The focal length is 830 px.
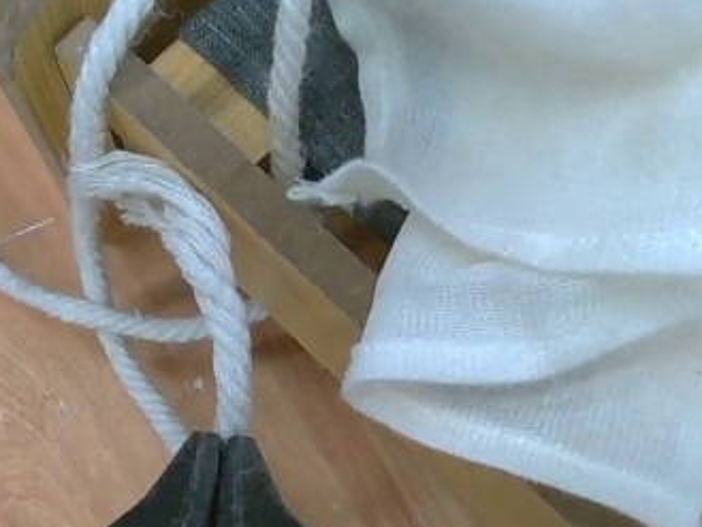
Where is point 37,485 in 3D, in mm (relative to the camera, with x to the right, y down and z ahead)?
(-89, 63, 223)

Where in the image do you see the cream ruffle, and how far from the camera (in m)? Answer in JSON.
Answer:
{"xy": [585, 163], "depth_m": 0.130}

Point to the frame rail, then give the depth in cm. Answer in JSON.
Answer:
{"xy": [222, 144], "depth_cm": 15.1}

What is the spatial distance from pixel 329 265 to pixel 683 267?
5.7 centimetres

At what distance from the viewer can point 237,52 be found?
0.177 meters

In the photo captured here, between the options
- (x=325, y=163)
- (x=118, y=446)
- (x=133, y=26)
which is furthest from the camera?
(x=118, y=446)

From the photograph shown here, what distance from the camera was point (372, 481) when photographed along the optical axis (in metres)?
0.236

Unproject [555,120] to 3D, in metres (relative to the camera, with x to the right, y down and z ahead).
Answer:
(0.031, -0.021, 0.134)

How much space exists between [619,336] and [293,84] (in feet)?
0.245

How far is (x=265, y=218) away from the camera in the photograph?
0.487 feet

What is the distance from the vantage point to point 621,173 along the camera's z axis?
126mm

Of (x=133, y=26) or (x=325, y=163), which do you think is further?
(x=325, y=163)

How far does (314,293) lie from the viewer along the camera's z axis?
0.491 feet

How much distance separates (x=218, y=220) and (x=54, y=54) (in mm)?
45

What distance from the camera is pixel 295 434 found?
23.6 centimetres

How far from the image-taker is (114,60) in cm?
14.5

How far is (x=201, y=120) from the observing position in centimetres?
15.2

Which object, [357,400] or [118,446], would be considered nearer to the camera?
[357,400]

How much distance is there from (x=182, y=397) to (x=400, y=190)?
0.404 ft

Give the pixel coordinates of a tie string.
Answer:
(201, 259)
